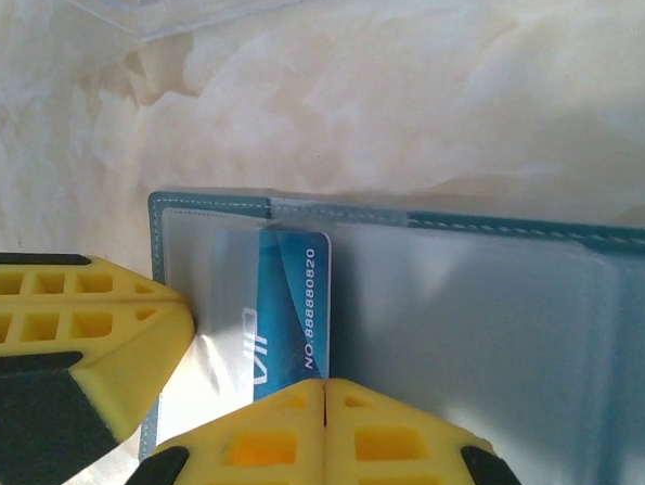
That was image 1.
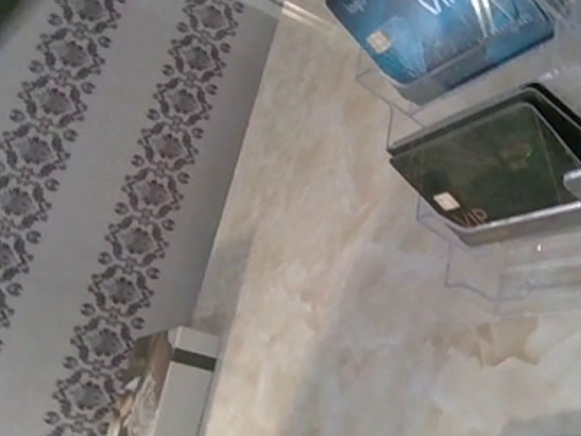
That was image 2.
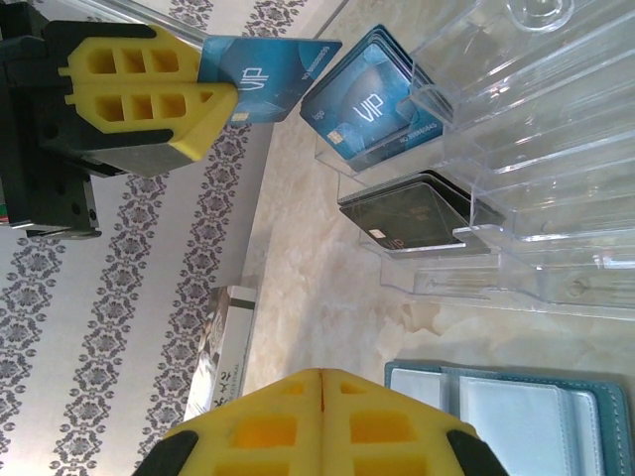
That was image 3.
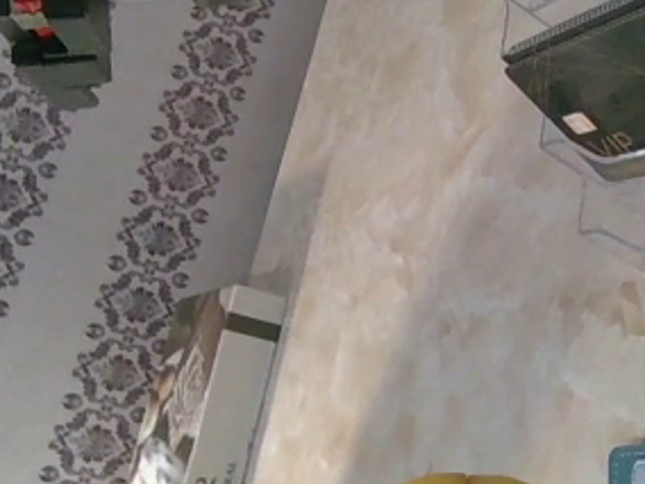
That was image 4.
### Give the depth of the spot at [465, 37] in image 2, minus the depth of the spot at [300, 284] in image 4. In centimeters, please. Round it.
-39 centimeters

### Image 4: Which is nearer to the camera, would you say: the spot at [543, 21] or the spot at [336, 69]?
the spot at [543, 21]

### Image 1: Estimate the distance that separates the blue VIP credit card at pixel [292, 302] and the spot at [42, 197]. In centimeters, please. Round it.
18 centimeters

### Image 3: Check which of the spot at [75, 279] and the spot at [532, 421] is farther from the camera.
the spot at [75, 279]

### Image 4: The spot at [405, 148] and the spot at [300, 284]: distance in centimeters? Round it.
15 centimeters

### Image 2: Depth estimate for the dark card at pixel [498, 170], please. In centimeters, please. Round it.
25 centimeters

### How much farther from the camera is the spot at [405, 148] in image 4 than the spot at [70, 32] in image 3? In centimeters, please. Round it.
39 centimeters

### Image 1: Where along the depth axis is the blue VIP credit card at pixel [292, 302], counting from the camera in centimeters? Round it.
10 centimeters

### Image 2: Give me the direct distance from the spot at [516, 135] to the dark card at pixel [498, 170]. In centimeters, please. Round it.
2 centimeters

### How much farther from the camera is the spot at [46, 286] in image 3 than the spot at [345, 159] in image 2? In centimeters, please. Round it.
12 centimeters

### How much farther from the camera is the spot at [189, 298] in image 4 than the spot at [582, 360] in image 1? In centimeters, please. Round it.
68 centimeters

